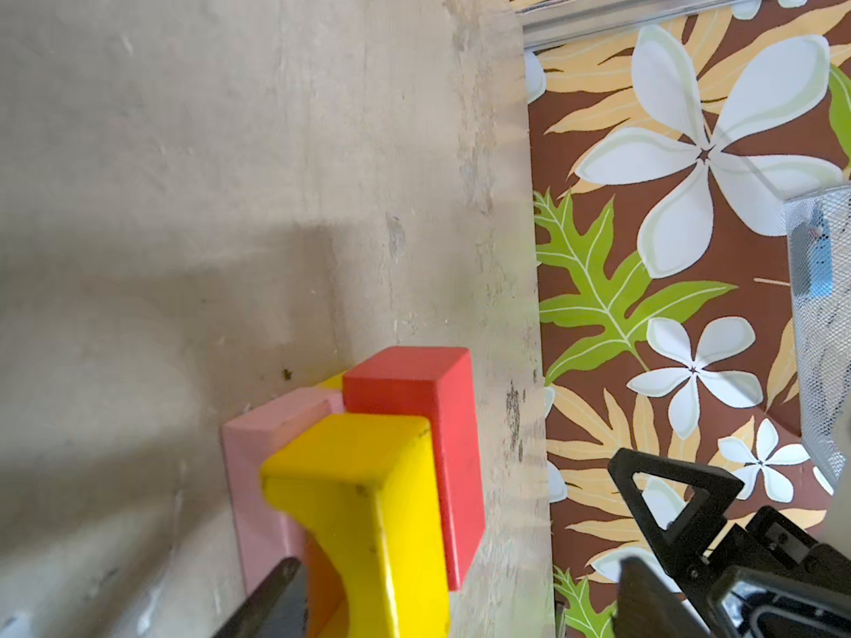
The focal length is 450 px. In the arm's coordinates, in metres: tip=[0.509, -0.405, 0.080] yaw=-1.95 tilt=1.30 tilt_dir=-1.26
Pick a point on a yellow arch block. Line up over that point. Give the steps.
Yellow arch block: pixel (371, 560)
Going straight down, the gripper lands at: (403, 584)
Offset right in the picture ≈ -0.009 m
Offset up in the picture ≈ 0.007 m
Picture right, in the arm's axes = (cos(yaw), sin(yaw)) = (cos(-1.95), sin(-1.95)) = (-0.370, -0.929)
Picture up, in the arm's axes = (-sin(yaw), cos(yaw)) = (0.929, -0.370)
Move = offset right · picture right + offset up · picture up = -0.009 · (-0.370, -0.929) + 0.007 · (0.929, -0.370) = (0.010, 0.006) m
Goal = tip + move = (0.509, -0.405) + (0.010, 0.006) = (0.519, -0.399) m
Length of the move = √(0.010² + 0.006²) = 0.012 m
Lined up to begin with (within 0.02 m)? 0.012 < 0.02, so yes
